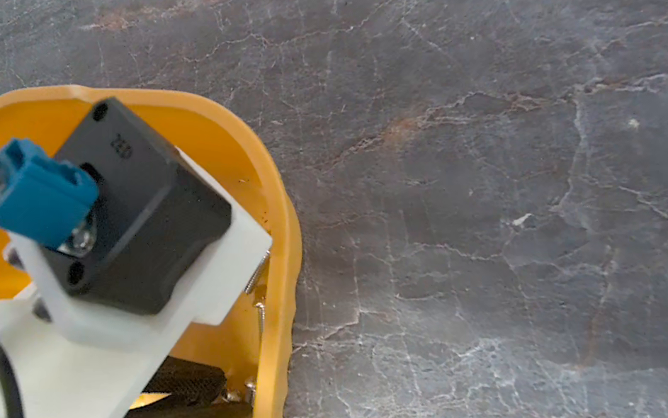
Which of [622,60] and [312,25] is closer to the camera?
[622,60]

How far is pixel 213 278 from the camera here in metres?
0.11

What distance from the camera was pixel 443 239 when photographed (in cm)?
20.6

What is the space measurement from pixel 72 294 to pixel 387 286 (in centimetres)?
14.1

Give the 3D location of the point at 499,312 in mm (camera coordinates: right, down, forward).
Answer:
(60, 37, 200)

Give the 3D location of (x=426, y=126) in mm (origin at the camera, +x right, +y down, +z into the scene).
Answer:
(36, -32, 213)

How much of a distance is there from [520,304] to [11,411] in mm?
175

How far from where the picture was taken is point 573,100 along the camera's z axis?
0.20m

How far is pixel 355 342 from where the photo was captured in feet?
0.68

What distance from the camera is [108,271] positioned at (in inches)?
3.49

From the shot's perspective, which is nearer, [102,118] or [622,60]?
[102,118]

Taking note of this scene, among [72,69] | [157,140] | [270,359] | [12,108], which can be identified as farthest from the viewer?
[72,69]

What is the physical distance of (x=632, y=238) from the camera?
19.6cm

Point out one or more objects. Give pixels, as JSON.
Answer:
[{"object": "storage box", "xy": [262, 315]}]

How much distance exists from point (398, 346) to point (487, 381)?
1.31 inches

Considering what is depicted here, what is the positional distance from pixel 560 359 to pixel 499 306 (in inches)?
1.00

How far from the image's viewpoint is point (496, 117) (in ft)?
0.68

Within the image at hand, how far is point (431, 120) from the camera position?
213 millimetres
